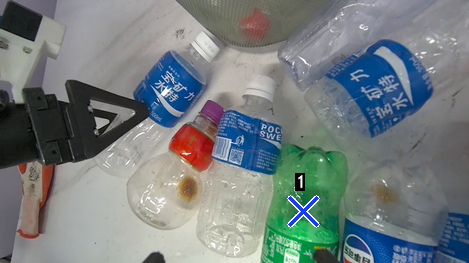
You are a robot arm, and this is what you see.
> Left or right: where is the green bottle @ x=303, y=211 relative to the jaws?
right
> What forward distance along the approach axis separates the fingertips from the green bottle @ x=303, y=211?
6.7 centimetres
